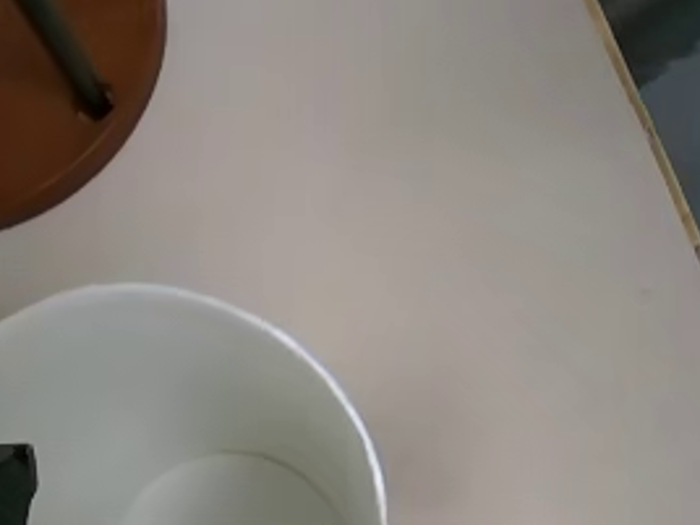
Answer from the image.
**Can you tell how far the spot at (450, 197) is from the camera?
1) 14.0 cm
2) 23.7 cm**
2) 23.7 cm

**What distance is the spot at (385, 16) from the camera at?
1) 46.7 cm
2) 25.1 cm**
2) 25.1 cm

**need distance the spot at (236, 510) to the spot at (544, 518)
1) 13.0 cm
2) 6.5 cm**
2) 6.5 cm

**closer one? the spot at (395, 390) / the spot at (58, 372)
1) the spot at (395, 390)
2) the spot at (58, 372)**
2) the spot at (58, 372)

**depth of the spot at (604, 129)
1) 70.8 cm
2) 24.1 cm
3) 41.3 cm
4) 121.4 cm**
2) 24.1 cm

